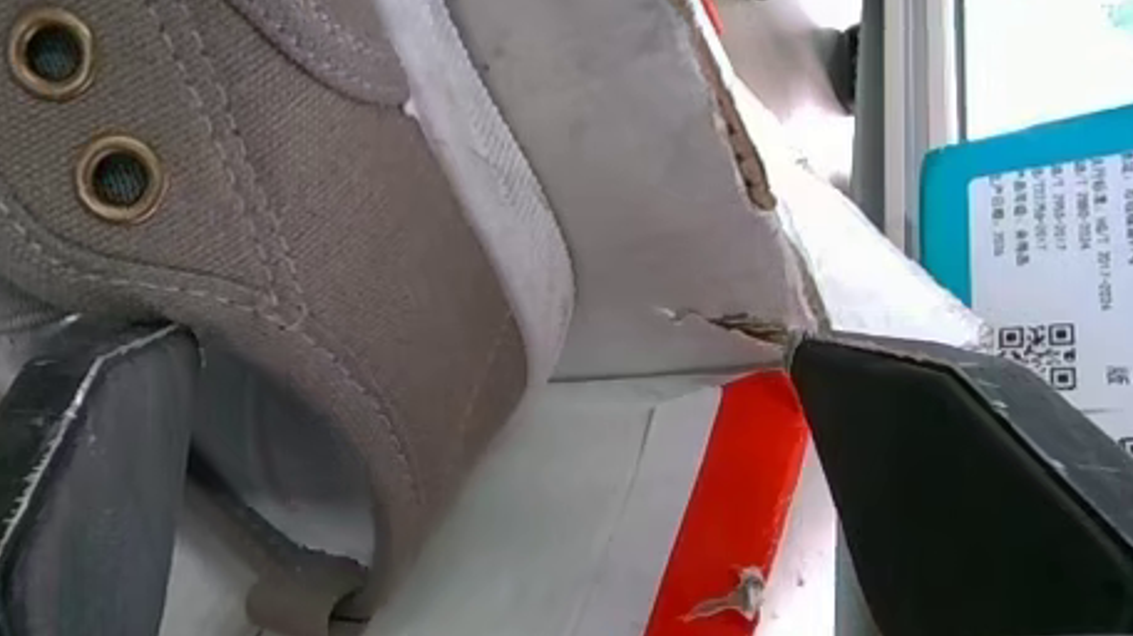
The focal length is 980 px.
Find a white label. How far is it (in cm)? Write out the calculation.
Location: (1099, 269)
Endpoints: (1090, 159), (1108, 407)
Apparent size = √((1108 - 1090)² + (407 - 159)²) = 249 px
Real size ≈ 5.1 cm
Distance = focal length × real size / apparent size = 980 × 5.1 / 249 = 20.1 cm
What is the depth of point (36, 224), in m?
0.087
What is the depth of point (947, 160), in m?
0.218
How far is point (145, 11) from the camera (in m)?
0.087
